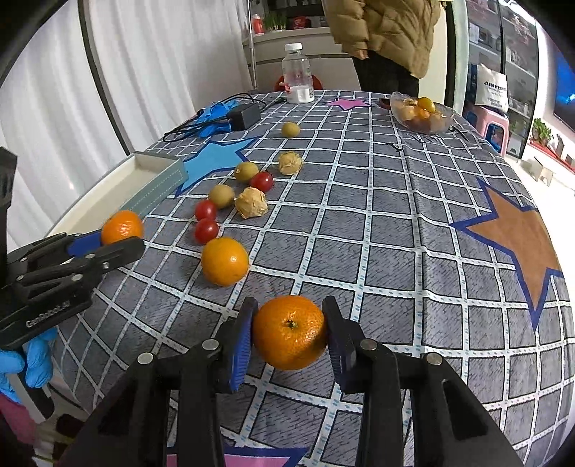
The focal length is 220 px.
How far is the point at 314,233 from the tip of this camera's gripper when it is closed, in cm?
7.3

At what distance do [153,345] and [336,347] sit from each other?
0.14 m

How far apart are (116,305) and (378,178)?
29.9 centimetres

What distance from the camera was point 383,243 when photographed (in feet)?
0.55

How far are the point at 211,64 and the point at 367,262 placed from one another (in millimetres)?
1506

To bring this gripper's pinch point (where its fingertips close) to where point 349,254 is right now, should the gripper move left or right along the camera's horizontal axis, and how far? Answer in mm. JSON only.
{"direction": "right", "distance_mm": 44}

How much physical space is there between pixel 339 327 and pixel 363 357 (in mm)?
20

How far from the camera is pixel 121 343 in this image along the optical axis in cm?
13.4

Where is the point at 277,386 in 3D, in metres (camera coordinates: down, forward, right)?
(0.082, 0.111, -0.007)

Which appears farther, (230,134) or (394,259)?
(230,134)

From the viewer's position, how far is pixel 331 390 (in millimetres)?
105

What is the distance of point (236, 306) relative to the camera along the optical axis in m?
0.15

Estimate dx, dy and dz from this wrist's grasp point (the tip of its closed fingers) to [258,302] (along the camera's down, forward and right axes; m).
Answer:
(0.003, 0.020, -0.023)

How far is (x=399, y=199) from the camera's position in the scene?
19.5cm

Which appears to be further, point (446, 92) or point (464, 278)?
point (446, 92)

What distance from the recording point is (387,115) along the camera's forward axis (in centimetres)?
35.5

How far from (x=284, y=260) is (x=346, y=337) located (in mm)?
96

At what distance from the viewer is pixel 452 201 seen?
186 mm

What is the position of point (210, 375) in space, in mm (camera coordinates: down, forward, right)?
(42, 60, -26)

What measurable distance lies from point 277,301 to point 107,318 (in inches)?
7.11

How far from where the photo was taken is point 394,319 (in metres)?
0.13

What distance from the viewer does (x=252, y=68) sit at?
1.20 m

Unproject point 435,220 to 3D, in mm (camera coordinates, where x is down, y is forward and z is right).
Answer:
(-23, 173, 135)

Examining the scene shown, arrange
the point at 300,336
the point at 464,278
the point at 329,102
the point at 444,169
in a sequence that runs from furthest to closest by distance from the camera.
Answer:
the point at 329,102
the point at 444,169
the point at 464,278
the point at 300,336

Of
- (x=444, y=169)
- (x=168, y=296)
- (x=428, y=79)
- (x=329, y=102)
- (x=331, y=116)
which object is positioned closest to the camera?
(x=168, y=296)

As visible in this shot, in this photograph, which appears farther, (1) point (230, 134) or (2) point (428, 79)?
(2) point (428, 79)

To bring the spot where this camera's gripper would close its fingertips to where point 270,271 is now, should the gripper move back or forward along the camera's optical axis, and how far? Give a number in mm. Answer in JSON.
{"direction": "forward", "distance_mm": 35}
